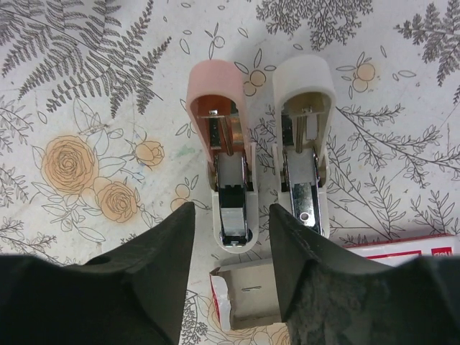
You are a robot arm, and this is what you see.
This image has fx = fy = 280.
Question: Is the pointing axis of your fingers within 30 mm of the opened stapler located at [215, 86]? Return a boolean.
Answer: False

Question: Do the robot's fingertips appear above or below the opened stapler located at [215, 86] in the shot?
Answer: The robot's fingertips appear below the opened stapler located at [215, 86] in the shot.

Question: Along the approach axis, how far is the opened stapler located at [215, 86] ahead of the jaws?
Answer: The along-axis distance from the fingertips to the opened stapler located at [215, 86] works out to 0.006 m.

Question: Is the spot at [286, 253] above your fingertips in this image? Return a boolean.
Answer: False.

